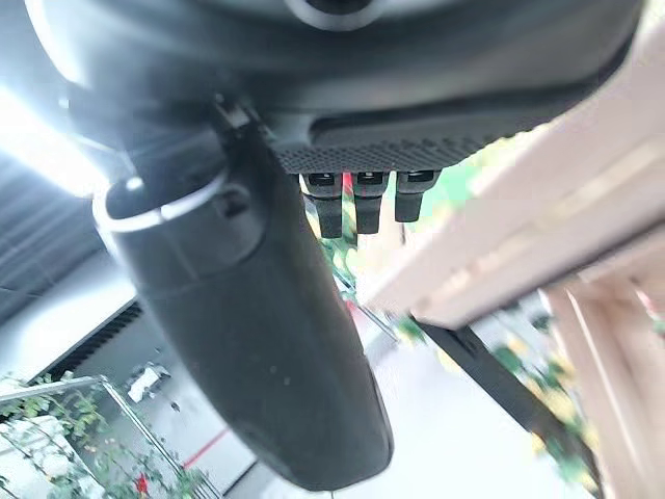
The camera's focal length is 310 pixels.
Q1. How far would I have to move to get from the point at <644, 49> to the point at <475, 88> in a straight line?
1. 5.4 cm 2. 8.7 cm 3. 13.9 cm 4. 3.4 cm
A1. 3. 13.9 cm

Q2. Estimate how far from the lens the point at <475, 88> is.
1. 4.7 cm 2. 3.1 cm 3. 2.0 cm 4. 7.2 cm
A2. 1. 4.7 cm

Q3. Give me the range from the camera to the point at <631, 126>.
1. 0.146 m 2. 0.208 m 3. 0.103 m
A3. 1. 0.146 m

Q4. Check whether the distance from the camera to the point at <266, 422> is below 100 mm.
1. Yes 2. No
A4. 1. Yes

